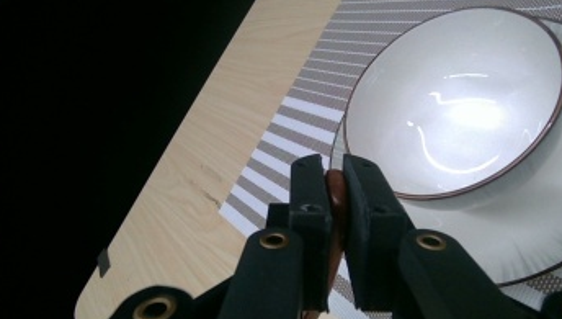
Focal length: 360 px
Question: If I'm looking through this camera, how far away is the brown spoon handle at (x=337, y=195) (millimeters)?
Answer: approximately 94 millimeters

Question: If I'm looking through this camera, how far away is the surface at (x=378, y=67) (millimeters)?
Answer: approximately 227 millimeters

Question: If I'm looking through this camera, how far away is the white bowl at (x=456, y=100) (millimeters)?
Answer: approximately 222 millimeters

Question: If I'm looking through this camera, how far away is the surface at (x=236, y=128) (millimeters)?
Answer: approximately 443 millimeters

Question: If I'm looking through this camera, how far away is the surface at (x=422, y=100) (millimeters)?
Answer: approximately 228 millimeters

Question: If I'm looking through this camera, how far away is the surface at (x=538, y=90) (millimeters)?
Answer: approximately 180 millimeters

